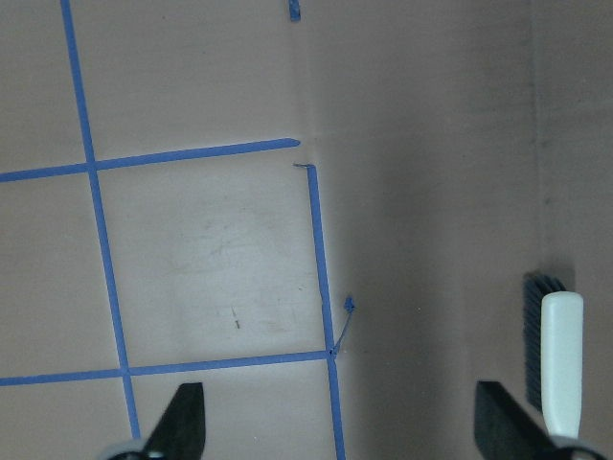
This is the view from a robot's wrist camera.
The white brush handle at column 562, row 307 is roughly 4 cm across.
